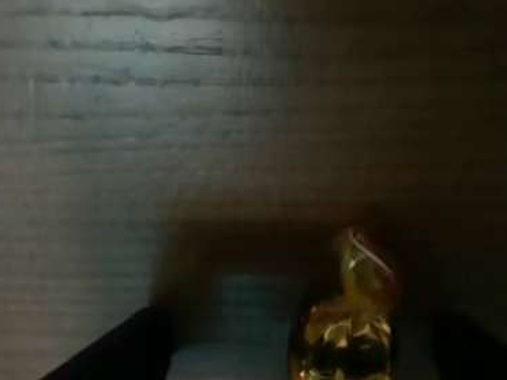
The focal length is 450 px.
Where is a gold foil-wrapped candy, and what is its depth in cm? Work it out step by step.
Pixel: (341, 334)
Opposite edges: (300, 318), (389, 325)
Size in the image = sqrt((389 - 300)^2 + (325 - 318)^2) = 89 px
Physical size: about 1.7 cm
Depth = focal length * physical size / size in the image = 450 * 1.7 / 89 = 8.6 cm
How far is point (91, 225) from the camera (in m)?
0.089
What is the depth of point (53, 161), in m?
0.085
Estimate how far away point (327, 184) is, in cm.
8.7
